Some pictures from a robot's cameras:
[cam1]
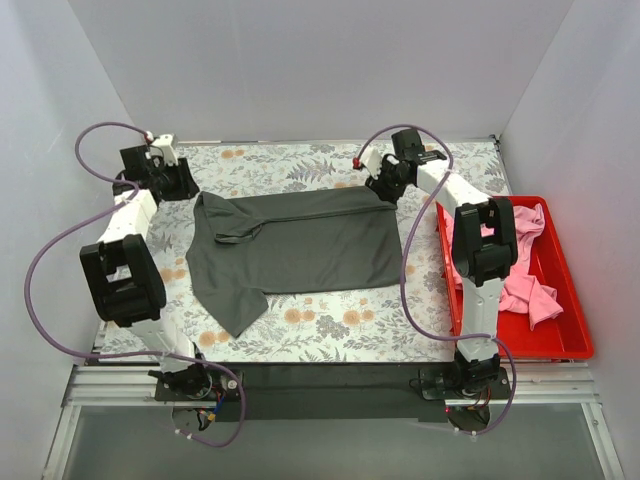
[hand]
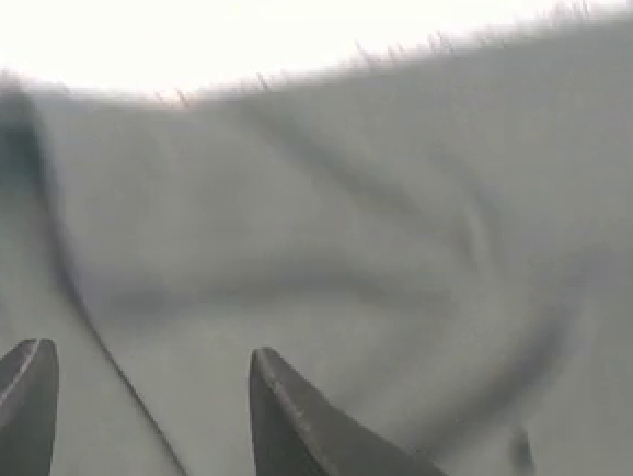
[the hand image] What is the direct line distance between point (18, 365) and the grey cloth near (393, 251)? 195 mm
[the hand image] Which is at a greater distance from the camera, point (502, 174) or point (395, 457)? point (502, 174)
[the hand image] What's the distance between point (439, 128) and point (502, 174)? 29 mm
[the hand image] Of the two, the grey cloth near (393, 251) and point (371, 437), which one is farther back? the grey cloth near (393, 251)
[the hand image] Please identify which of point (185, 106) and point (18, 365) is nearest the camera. point (18, 365)
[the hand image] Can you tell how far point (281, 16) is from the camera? 294 mm
